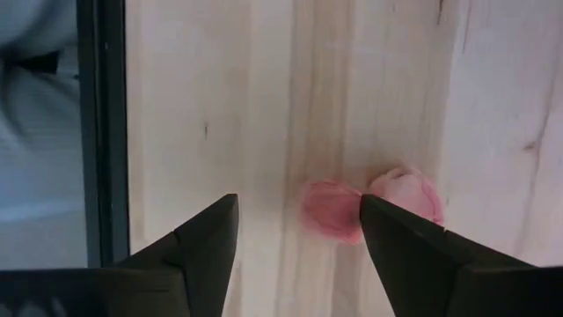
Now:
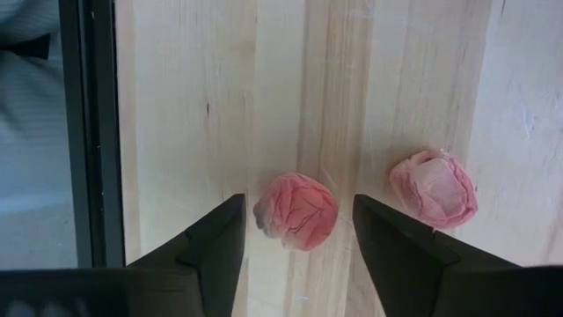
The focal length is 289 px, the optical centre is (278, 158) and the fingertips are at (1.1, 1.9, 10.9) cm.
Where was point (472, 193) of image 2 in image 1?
[439, 206]
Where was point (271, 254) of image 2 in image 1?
[263, 260]
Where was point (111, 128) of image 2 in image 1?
[120, 145]
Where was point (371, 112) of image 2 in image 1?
[351, 132]
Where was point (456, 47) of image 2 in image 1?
[426, 75]
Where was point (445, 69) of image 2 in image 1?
[416, 95]
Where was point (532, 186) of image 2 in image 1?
[498, 200]
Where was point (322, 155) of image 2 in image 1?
[308, 166]
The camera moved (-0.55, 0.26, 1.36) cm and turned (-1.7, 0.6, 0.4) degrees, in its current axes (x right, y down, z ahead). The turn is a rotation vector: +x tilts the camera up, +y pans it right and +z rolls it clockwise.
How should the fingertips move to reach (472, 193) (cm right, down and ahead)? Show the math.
In image 1: (439, 206)
Lens distortion: small
Corrected for the turn = (439, 206) rotated by (1.7, -0.6, -0.4) degrees = (435, 196)
Shift in x = 435 - 472 = -37 px
Pixels from centre = 435 - 278 = 157 px
Depth = (focal length * move right - pixels from centre * move ahead) / shift = (289 * (-0.55) - 157 * 1.36) / (-37) = (-158.95 - 213.52) / (-37) = -372.47 / (-37) = 10.1 cm
Right of the camera = (x - centre x) * depth / focal length = (472 - 278) * 10.1 / 289 = 6.8 cm
Down from the camera = (y - centre y) * depth / focal length = (193 - 158) * 10.1 / 289 = 1.2 cm
Offset = (right, down, depth) - fingertips = (6.8, 1.2, 10.1) - (1.1, 1.9, 10.9) = (5.7, -0.7, -0.8) cm
If I closed now, would that point be between the fingertips? no
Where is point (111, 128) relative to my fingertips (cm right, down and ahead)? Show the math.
In image 1: (120, 145)
Lens distortion: small
Corrected for the turn = (120, 145) rotated by (1.7, -0.6, -0.4) degrees = (116, 137)
Shift in y = 137 - 128 = 9 px, too small to triangulate
Depth ~ 11.2 cm
Right of the camera = (x - centre x) * depth / focal length = (111 - 278) * 11.2 / 289 = -6.5 cm
Down from the camera = (y - centre y) * depth / focal length = (128 - 158) * 11.2 / 289 = -1.2 cm
Offset = (right, down, depth) - fingertips = (-6.5, -1.2, 11.2) - (1.1, 1.9, 10.9) = (-7.6, -3.1, 0.3) cm
If I closed now, would that point be between the fingertips? no
